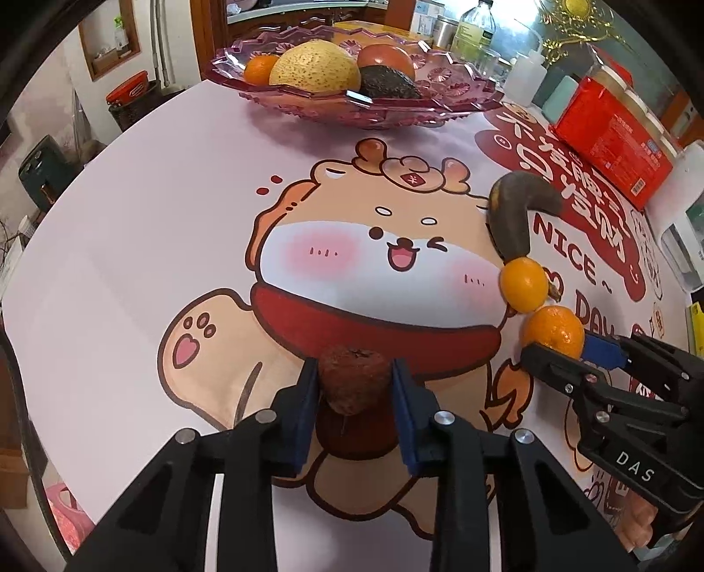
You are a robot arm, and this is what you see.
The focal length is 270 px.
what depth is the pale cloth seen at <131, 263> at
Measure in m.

0.138 meters

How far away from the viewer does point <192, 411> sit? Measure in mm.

112 millimeters

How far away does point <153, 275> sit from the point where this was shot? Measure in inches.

5.4 inches

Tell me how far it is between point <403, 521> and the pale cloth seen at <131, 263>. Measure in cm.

22.5 centimeters

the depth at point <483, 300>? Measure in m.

0.155 meters

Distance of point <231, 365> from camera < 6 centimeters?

no

